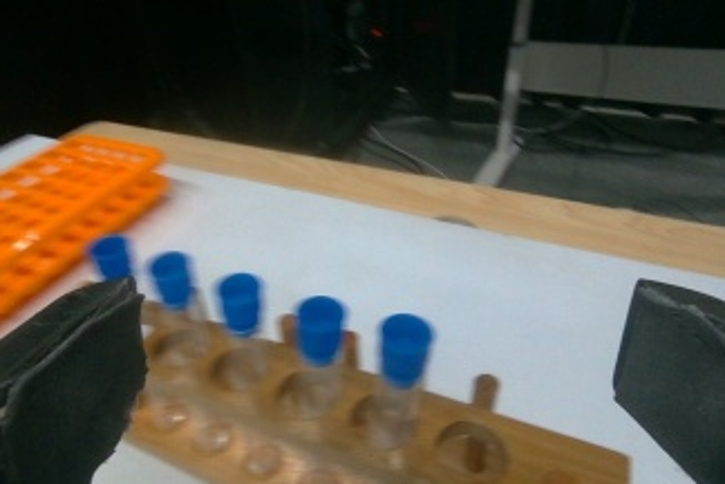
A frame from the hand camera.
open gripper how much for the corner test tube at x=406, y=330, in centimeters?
My estimate is 1.3cm.

